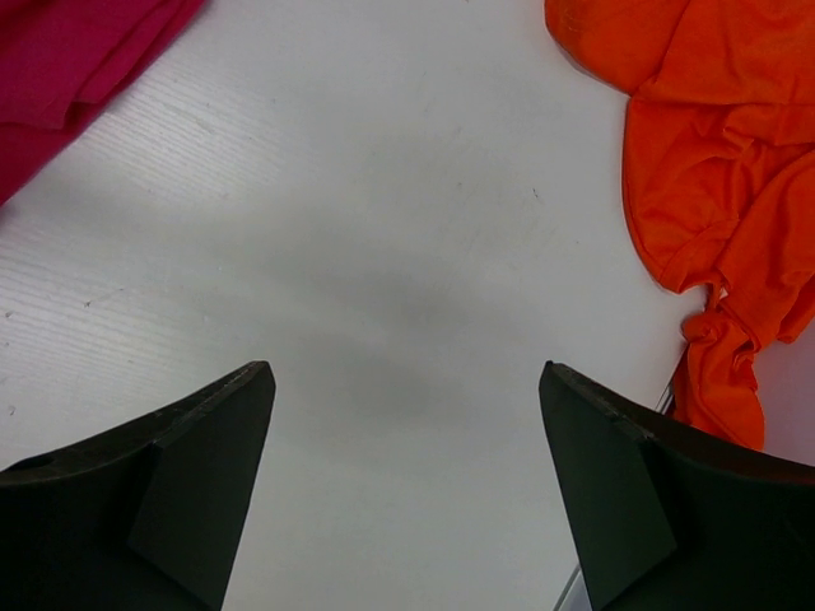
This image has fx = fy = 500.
Tell me whether the orange t-shirt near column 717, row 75 sits left of the fingers.
=> Nope.
How far must the jaws travel forward to reach the level of the magenta cloth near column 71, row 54? Use cm.
=> 15.6cm.
What lateral correction lines the TCP up with the magenta cloth? Use cm.
=> 15.5cm left.
For this image, determine the depth of the orange t-shirt. Use cm.
=> 31.5cm.
